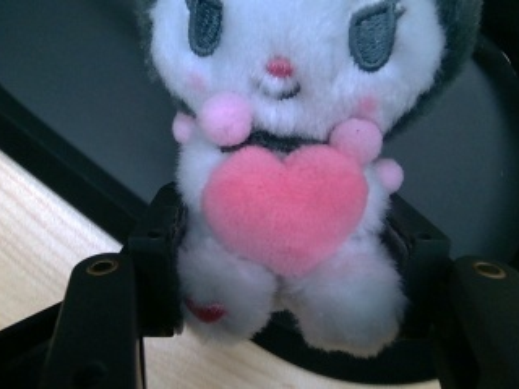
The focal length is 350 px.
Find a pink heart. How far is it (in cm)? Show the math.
Position in the image: (284, 205)
Edge pixels: (219, 167), (349, 233)
Span in the image = sqrt((349 - 219)^2 + (233 - 167)^2) = 146 px
Actual span ≈ 2.6 cm
Distance from the camera = focal length * actual span / span in the image = 350 * 2.6 / 146 = 6.2 cm
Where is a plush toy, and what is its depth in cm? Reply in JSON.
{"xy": [295, 76], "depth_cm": 5.5}
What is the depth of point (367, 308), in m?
0.063
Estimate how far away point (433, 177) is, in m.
0.148
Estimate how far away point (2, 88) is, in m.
0.148
